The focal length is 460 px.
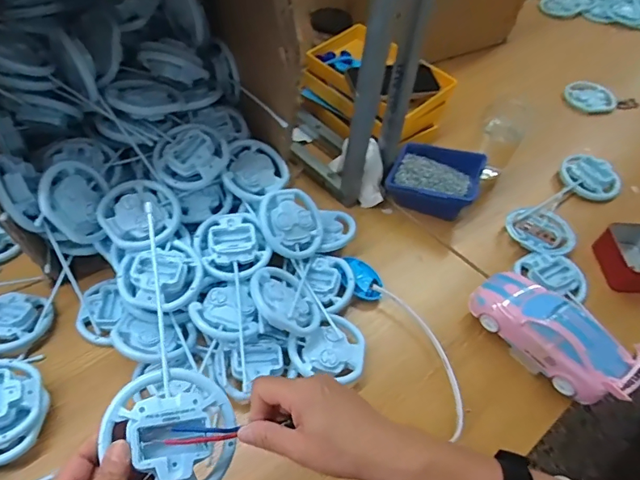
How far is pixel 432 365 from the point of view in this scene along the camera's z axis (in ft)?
1.991

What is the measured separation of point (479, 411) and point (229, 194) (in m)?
0.434

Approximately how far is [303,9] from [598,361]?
37.46 inches

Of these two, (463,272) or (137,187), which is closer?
(137,187)

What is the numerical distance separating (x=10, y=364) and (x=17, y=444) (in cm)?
9.4

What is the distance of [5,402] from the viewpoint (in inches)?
18.91

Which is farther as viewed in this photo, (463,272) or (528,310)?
(463,272)

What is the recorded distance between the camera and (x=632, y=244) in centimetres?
71.3

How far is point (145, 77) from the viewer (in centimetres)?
66.4

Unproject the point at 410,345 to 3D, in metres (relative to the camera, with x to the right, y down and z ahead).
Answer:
(0.123, 0.146, 0.627)

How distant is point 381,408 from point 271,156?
0.388 metres

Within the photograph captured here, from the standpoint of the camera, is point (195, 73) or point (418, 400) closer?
point (418, 400)

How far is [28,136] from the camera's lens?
68.3cm

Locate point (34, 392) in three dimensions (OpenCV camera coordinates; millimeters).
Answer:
(-334, 178, 506)

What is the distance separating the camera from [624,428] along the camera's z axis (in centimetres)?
118.2

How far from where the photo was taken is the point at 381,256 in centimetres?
70.5

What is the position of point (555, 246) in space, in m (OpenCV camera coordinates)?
(0.339, 0.013, 0.686)

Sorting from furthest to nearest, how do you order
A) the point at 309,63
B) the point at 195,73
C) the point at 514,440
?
the point at 309,63, the point at 195,73, the point at 514,440

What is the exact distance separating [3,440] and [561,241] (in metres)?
0.765

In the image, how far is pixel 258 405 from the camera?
34.8cm

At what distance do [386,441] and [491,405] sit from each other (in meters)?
0.300

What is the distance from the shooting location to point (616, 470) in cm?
116.3

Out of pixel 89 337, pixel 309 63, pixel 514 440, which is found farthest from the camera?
pixel 309 63
